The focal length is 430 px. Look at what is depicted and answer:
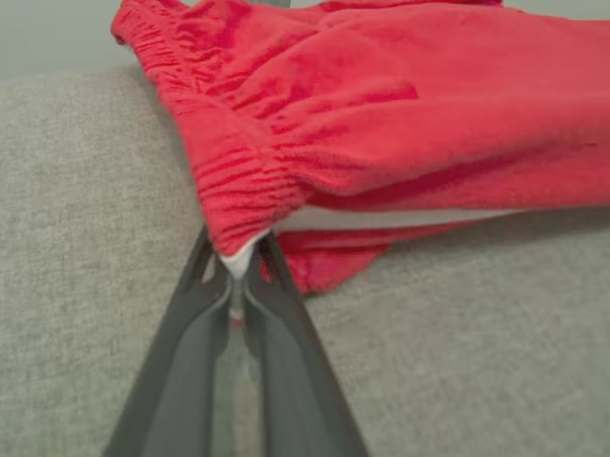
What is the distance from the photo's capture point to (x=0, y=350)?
93 millimetres

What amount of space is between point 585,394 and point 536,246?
44mm

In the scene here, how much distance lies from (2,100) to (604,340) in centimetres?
23.1

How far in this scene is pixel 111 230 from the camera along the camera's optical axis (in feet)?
0.396

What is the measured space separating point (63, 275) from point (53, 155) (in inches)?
2.21

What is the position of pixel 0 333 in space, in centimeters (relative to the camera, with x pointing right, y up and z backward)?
(-7.5, -2.7, -9.6)

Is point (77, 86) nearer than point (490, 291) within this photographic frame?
No

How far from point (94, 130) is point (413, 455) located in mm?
146

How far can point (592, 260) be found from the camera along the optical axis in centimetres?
14.1

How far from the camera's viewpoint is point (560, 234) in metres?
0.146

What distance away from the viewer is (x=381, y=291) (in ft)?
0.399

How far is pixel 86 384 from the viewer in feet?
0.302

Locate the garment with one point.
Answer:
(407, 105)

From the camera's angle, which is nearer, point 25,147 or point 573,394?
point 573,394

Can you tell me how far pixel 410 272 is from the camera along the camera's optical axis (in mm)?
127

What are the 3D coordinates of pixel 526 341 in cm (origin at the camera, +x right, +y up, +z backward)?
(5.4, -2.8, -11.9)

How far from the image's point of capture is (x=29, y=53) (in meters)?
0.414

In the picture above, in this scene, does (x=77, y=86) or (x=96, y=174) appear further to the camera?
(x=77, y=86)
